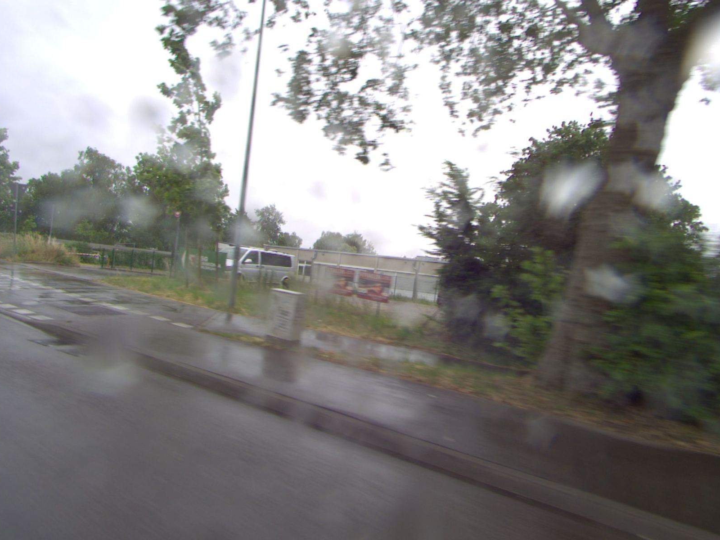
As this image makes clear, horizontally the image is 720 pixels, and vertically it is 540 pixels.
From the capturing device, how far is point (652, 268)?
207 inches

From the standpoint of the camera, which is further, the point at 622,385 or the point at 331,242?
the point at 331,242

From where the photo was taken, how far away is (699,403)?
16.6 ft

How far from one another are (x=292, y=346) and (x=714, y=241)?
6282 millimetres

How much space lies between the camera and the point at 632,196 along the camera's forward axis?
566cm

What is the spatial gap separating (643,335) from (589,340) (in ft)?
2.02

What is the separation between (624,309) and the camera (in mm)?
5615

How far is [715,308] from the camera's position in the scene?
4.62m

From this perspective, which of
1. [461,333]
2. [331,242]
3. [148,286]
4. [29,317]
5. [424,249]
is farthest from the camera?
[331,242]

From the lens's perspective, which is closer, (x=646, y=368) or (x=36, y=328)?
(x=646, y=368)

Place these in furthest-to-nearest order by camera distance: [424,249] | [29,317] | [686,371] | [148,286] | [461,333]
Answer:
[148,286] → [424,249] → [461,333] → [29,317] → [686,371]

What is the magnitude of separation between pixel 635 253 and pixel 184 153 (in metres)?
13.2

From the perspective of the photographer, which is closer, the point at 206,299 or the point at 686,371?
the point at 686,371

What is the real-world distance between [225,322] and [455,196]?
7.03 metres

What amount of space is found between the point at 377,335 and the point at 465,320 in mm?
2449

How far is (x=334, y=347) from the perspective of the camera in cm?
929

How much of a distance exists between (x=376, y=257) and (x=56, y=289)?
119ft

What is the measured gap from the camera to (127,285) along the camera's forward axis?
570 inches

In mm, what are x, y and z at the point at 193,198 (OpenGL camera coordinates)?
(-5376, 2223, -14644)

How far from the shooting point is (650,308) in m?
5.10

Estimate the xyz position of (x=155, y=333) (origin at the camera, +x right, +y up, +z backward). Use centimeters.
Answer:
(-361, -108, -796)

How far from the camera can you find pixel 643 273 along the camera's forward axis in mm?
5441

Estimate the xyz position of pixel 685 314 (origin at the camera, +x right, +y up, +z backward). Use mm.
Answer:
(3743, -494, -4948)
